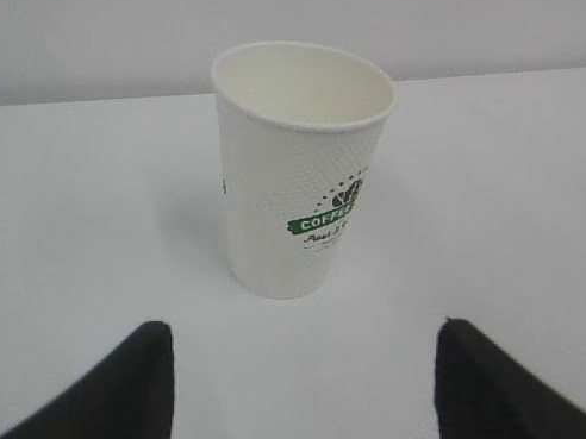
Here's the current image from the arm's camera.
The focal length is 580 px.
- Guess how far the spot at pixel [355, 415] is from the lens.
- 265 mm.
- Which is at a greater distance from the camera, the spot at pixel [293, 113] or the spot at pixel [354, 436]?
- The spot at pixel [293, 113].
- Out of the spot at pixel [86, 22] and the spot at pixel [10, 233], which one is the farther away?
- The spot at pixel [86, 22].
